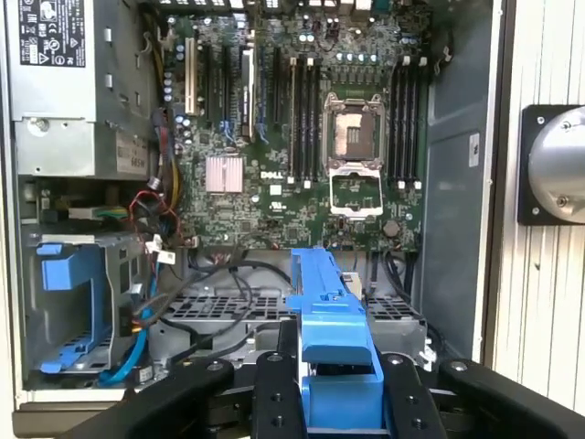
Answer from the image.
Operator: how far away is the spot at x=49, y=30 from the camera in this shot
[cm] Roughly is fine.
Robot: around 29 cm
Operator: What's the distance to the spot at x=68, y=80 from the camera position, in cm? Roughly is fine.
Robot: around 29 cm
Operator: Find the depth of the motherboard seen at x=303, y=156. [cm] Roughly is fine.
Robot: around 45 cm
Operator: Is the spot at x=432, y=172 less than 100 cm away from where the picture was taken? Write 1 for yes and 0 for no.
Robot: 1
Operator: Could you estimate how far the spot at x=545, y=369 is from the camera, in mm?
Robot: around 530 mm
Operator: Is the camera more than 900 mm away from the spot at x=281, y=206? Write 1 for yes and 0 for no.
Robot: 0
